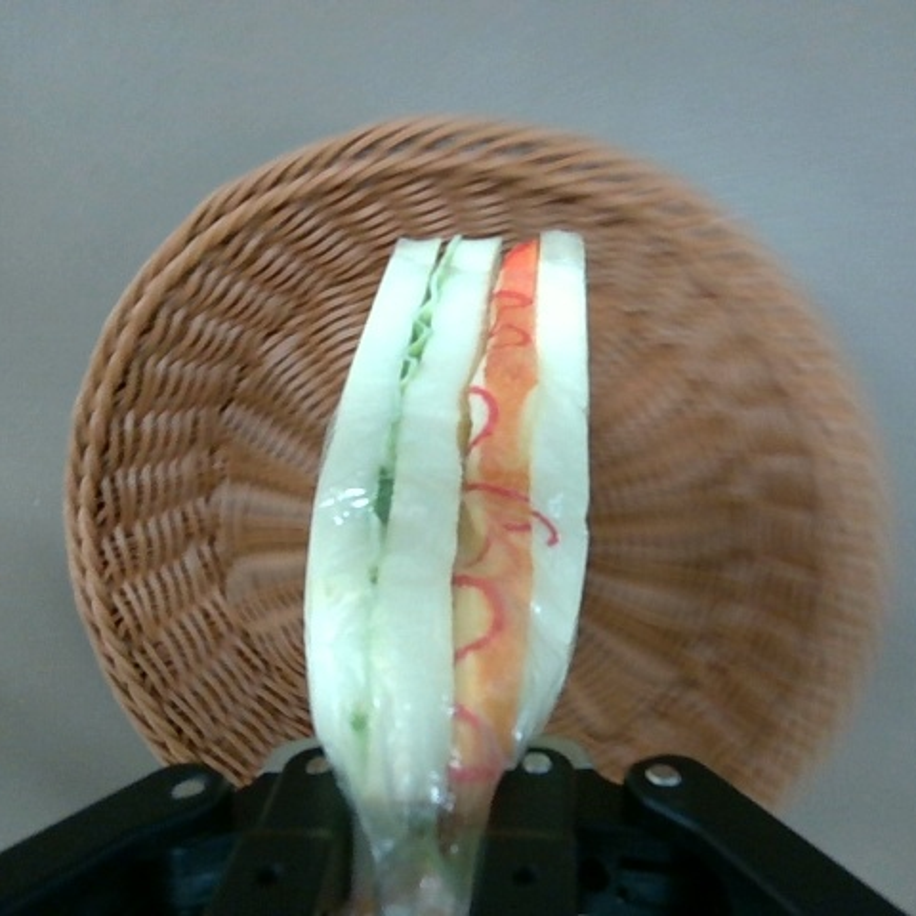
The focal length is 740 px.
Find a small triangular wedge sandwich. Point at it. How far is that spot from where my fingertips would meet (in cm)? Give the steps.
Where the fingertips would meet: at (436, 705), depth ≈ 16.3 cm
Small triangular wedge sandwich: at (449, 554), depth ≈ 12.6 cm
Ahead = object depth - fingertip depth = 12.6 - 16.3 = -3.7 cm
Right of the fingertips ≈ 0.5 cm
Down from the fingertips ≈ -3.8 cm
Straight-line distance = sqrt(ahead^2 + right^2 + down^2) = sqrt((-3.7)^2 + 0.5^2 + (-3.8)^2) = 5.3 cm
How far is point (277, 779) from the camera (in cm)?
11.3
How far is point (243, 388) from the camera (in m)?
0.305
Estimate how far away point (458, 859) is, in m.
0.106
